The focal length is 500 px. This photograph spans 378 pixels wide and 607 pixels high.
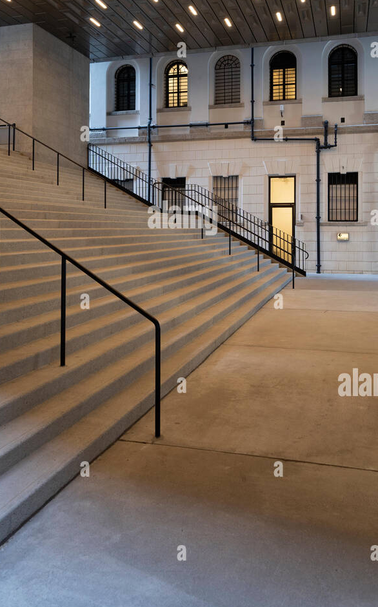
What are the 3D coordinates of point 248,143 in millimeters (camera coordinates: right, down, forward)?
(2127, -5769, 17413)

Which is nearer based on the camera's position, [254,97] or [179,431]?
[179,431]

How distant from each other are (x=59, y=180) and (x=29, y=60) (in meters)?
4.35

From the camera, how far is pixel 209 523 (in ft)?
9.67

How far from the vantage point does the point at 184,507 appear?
3.11 meters

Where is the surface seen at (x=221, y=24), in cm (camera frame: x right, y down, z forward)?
(103, -879, 1485)

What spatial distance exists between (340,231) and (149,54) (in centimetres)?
962

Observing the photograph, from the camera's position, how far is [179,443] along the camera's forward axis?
3.96 metres

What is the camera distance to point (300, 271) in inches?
623

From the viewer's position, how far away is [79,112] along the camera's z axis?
1707 centimetres

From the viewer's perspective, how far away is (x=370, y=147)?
1639 centimetres

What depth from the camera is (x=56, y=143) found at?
16.0 meters

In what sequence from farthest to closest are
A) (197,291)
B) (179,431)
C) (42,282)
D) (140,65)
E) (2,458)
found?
(140,65) > (197,291) > (42,282) > (179,431) > (2,458)

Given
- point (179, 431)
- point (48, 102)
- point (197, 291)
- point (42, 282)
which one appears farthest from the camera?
point (48, 102)

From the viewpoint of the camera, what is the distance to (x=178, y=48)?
56.4 feet

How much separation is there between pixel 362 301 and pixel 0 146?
37.6 feet

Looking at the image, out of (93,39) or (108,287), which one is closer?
(108,287)

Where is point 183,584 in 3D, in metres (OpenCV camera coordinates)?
(-0.03, 1.29, 2.47)

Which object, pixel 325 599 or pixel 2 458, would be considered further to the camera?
pixel 2 458

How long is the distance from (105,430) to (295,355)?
3374mm

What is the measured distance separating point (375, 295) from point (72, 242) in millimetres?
7621

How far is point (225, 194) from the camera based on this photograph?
58.7ft

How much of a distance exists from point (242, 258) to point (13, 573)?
10.9 meters
